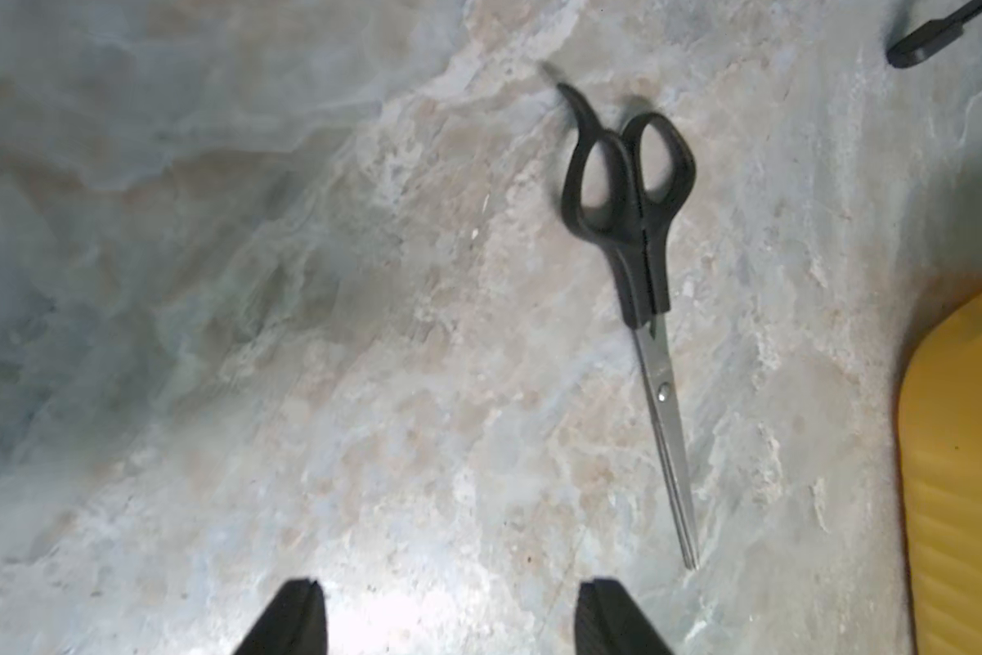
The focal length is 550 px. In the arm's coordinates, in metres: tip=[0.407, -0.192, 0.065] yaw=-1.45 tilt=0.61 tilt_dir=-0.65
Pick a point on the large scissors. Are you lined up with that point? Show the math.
Large scissors: at (627, 227)
Going straight down, the gripper lands at: (358, 492)
Gap right in the picture ≈ 0.083 m
Gap up in the picture ≈ 0.068 m
Picture right, in the arm's axes = (cos(yaw), sin(yaw)) = (cos(-1.45), sin(-1.45)) = (0.121, -0.993)
Picture up, in the arm's axes = (-sin(yaw), cos(yaw)) = (0.993, 0.121)
Move = gap right × picture right + gap up × picture up = 0.083 × (0.121, -0.993) + 0.068 × (0.993, 0.121) = (0.078, -0.074) m
New position = tip + move = (0.407, -0.192) + (0.078, -0.074) = (0.485, -0.266) m
Distance to move = √(0.078² + (-0.074)²) = 0.108 m
Lined up (within 0.02 m)? 0.108 ≥ 0.02, so no
